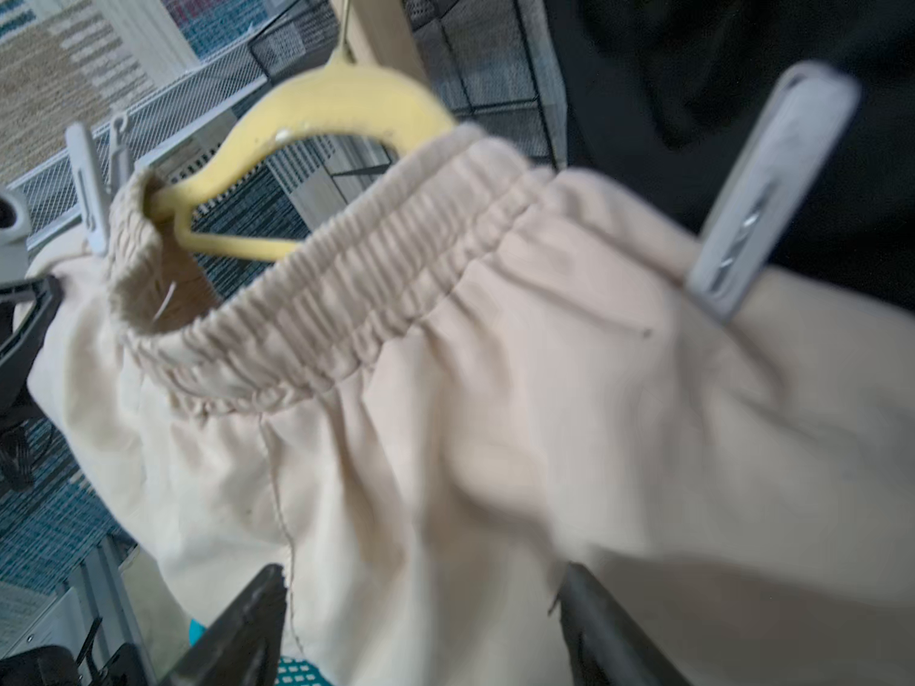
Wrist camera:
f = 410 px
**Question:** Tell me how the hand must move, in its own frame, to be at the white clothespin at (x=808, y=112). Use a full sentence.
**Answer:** The TCP reaches the white clothespin at (x=808, y=112) after a tool-frame translation of 7.8cm right, 9.3cm up and 3.4cm forward.

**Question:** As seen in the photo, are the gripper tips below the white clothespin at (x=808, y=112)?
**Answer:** Yes.

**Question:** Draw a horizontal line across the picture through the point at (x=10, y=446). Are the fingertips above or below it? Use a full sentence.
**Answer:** The fingertips appear below the point at (x=10, y=446) in the picture.

